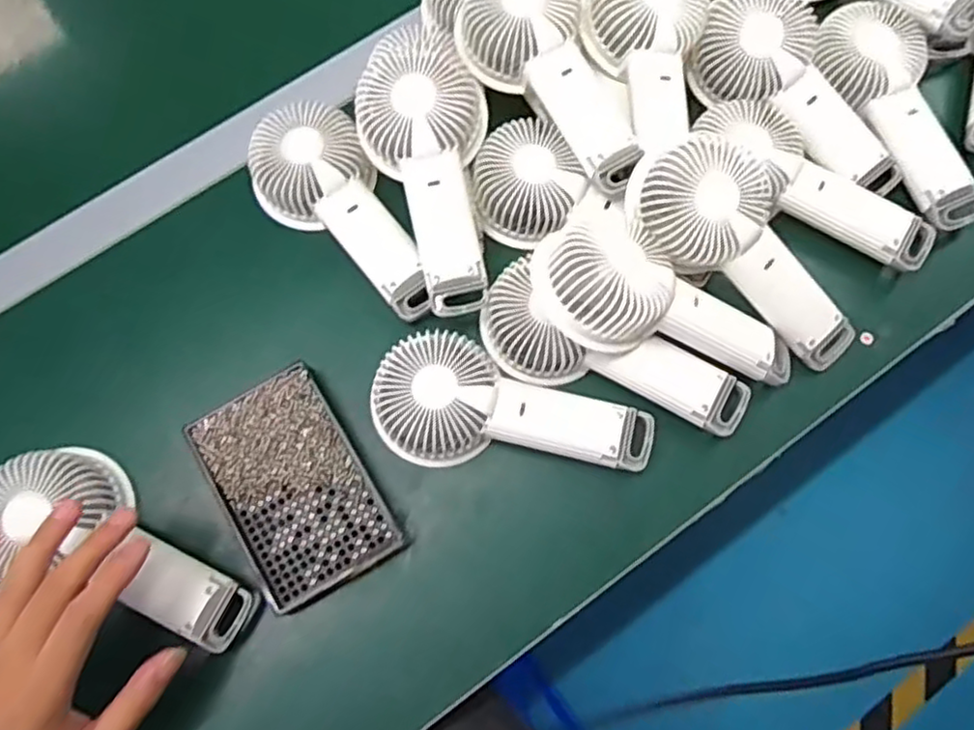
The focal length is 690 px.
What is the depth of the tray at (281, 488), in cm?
44.4
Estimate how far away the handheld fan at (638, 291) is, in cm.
43.8
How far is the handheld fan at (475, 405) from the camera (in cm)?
44.3
